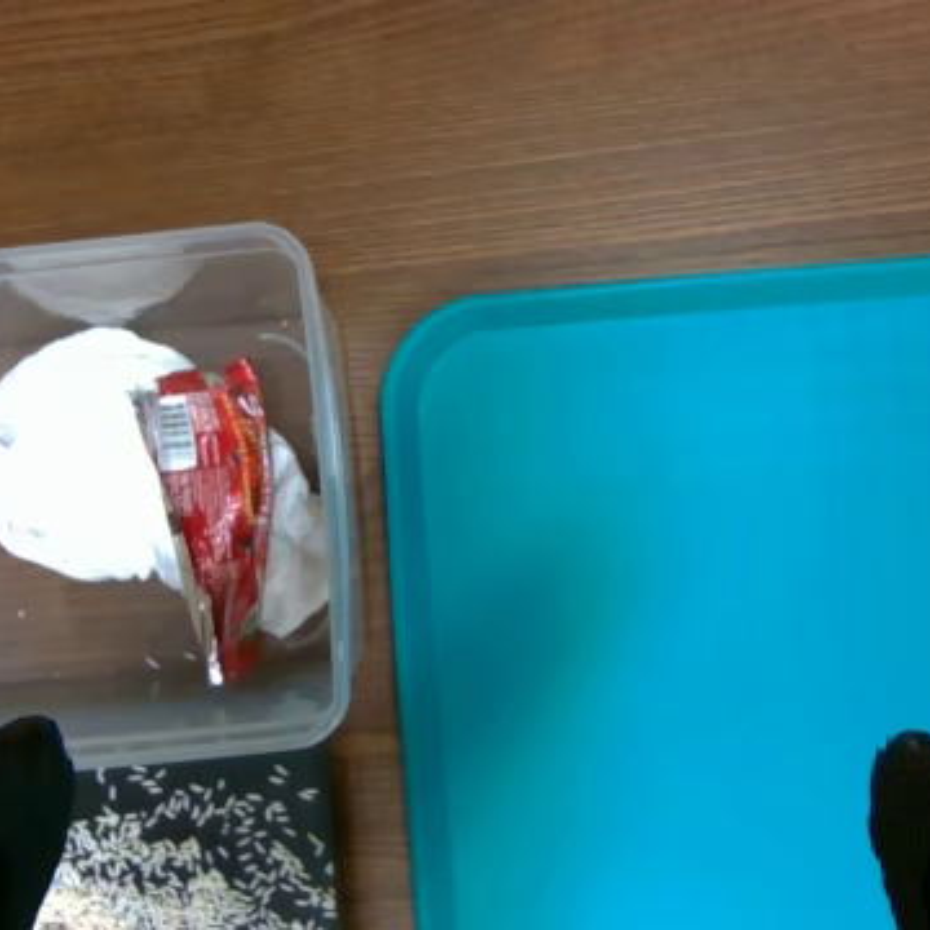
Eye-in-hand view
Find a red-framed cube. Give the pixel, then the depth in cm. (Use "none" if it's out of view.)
none
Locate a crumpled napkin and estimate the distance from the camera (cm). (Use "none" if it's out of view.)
x=32, y=466, 36.7 cm
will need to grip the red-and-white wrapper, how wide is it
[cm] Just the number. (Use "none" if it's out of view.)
4.4
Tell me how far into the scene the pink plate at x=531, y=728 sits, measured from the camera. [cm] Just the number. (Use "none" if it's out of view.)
none
